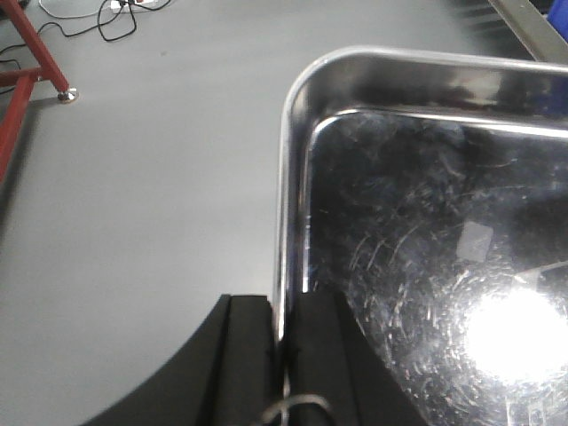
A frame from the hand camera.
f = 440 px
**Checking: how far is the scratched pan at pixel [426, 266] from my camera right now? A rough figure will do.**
About 16 cm.

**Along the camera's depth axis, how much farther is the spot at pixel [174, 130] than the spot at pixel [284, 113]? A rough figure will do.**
About 137 cm.

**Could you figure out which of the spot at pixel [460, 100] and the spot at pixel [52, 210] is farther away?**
The spot at pixel [52, 210].

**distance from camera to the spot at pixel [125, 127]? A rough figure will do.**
About 157 cm.

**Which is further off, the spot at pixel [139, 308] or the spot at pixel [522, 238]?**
The spot at pixel [139, 308].

